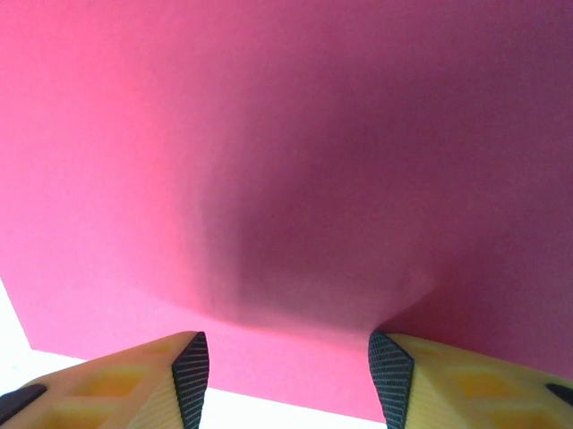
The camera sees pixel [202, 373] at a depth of 9 cm.
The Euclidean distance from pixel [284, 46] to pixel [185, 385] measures 7 cm.
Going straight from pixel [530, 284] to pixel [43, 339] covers 16 cm.
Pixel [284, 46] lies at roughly 7 cm from the camera.
